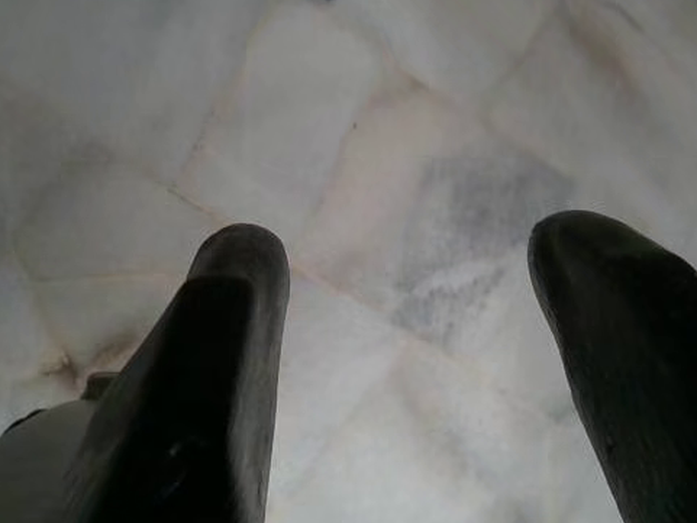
estimated depth of pixel 267,45 (m) ... 0.628
pixel 52,365 depth (m) ... 0.609
estimated depth of pixel 23,116 (m) ... 0.602
distance pixel 23,116 to pixel 267,45 (m) ... 0.270
pixel 76,287 camera distance (m) ... 0.610
pixel 339,268 → pixel 52,365 length (m) ... 0.317
